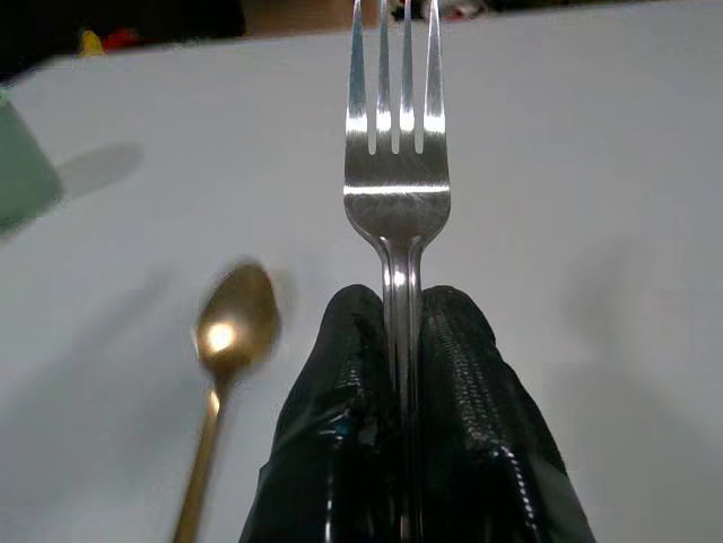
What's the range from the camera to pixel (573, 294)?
~0.220 m.
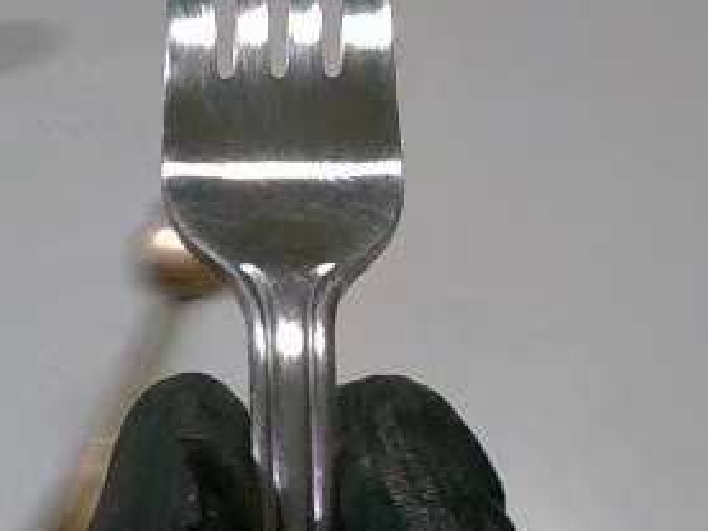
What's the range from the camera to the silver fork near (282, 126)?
~0.121 m.
